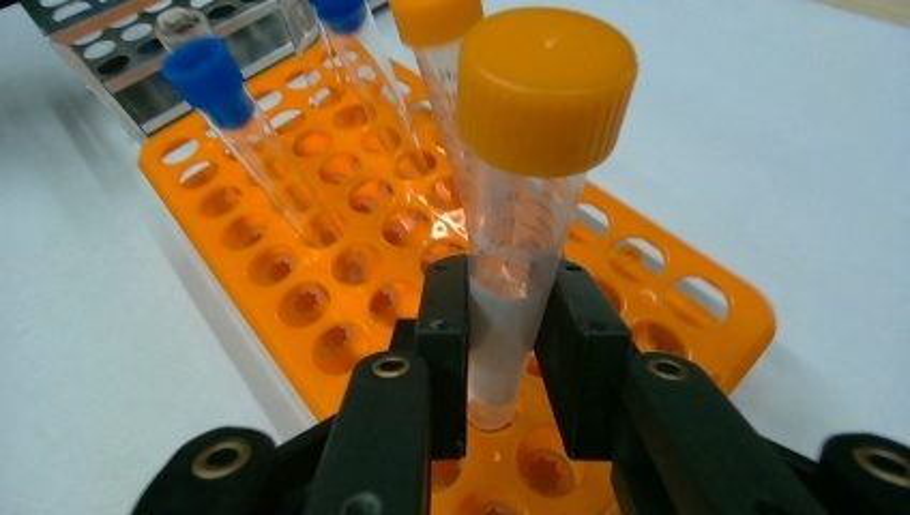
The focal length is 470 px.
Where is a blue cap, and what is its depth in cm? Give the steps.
Location: (200, 69)
Opposite edges: (188, 102), (236, 66)
Size in the image = √((236 − 188)² + (102 − 66)²) = 60 px
Actual size ≈ 1.5 cm
Depth = focal length × actual size ÷ size in the image = 470 × 1.5 ÷ 60 = 11.8 cm
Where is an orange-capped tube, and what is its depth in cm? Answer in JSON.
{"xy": [548, 67], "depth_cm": 4.7}
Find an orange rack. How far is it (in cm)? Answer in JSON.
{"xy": [323, 295], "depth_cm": 16.3}
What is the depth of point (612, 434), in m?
0.075
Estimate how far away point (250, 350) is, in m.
0.205
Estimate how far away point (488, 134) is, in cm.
5.1
